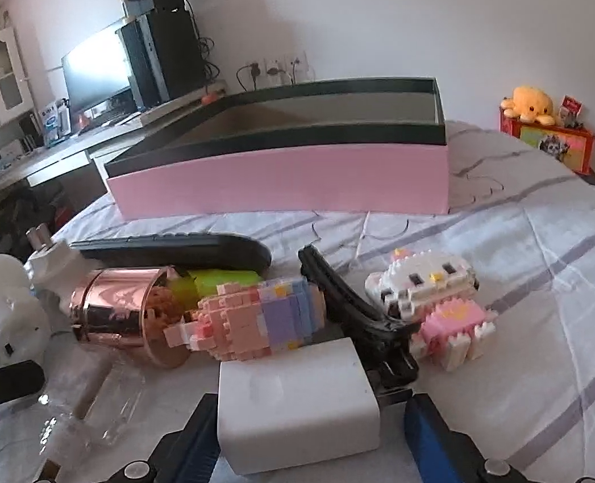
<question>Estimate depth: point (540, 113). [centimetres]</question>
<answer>87.7 cm</answer>
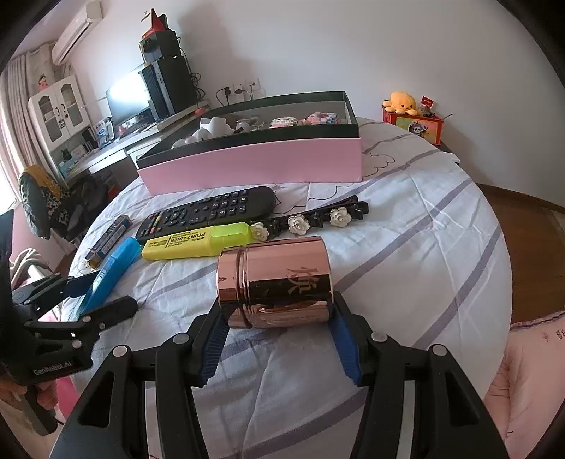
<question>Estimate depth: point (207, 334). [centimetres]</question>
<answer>7.9 cm</answer>
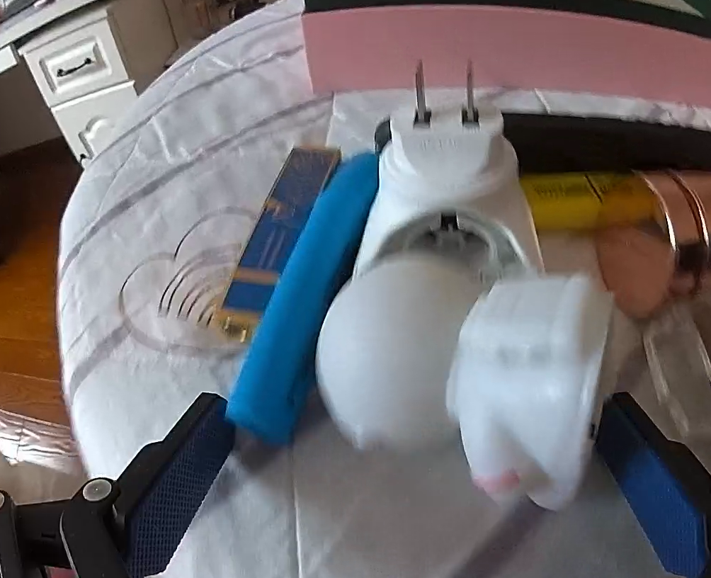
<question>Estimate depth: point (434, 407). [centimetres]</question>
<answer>8.7 cm</answer>
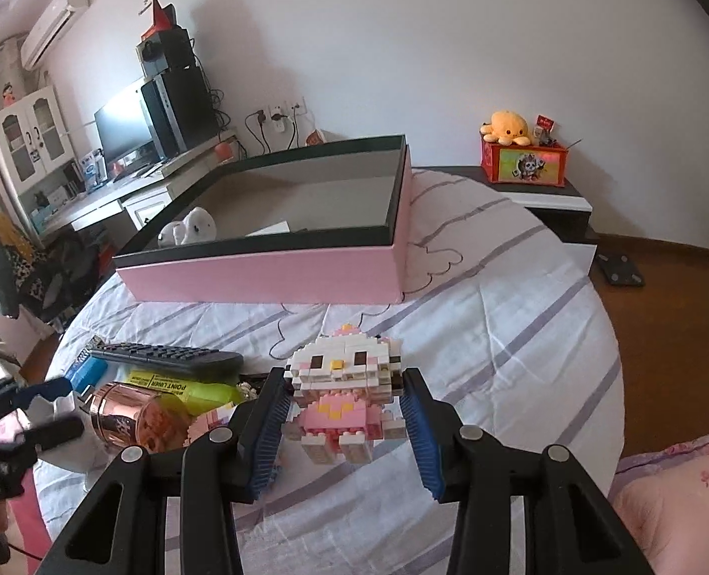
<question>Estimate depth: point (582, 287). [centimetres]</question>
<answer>18.4 cm</answer>
